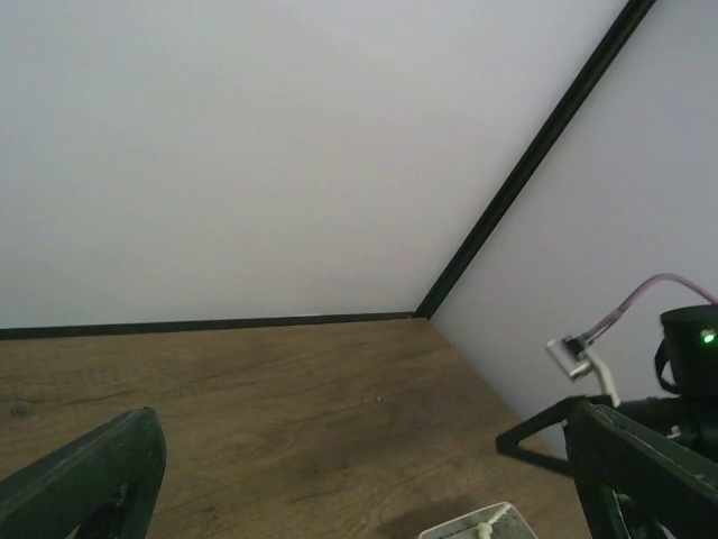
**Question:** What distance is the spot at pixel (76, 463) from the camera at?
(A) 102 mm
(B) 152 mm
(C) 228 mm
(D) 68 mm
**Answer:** D

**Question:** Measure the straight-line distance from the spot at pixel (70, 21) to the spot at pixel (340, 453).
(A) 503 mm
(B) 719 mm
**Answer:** A

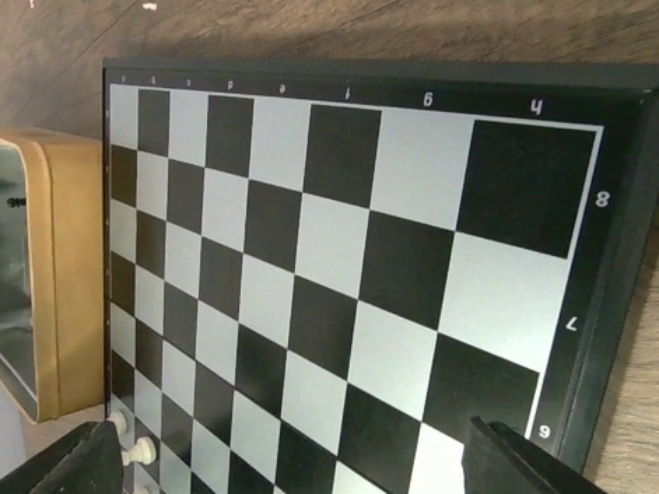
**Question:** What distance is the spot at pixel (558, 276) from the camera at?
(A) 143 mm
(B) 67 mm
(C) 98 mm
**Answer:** A

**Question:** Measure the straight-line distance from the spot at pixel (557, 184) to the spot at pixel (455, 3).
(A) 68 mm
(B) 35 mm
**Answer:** A

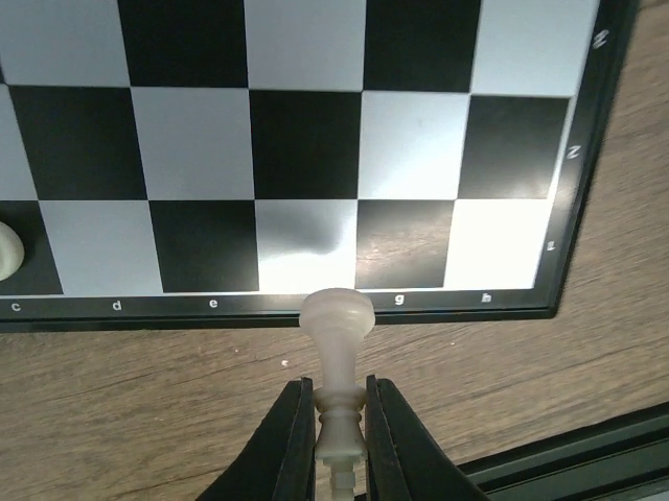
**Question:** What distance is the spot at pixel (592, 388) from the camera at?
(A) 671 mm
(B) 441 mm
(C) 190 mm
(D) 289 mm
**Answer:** C

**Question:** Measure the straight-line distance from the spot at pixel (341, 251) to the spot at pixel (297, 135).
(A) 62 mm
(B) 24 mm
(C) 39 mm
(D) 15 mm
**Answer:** C

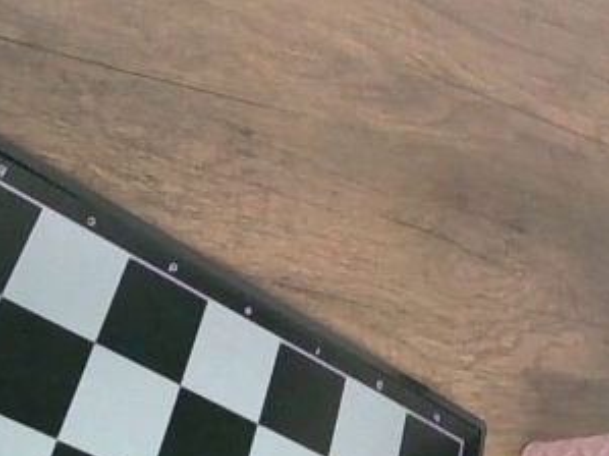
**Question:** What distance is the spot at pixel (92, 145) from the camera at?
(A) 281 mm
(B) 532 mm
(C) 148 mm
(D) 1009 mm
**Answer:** A

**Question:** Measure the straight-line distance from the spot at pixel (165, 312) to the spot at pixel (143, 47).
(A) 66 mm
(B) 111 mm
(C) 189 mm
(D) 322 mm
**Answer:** B

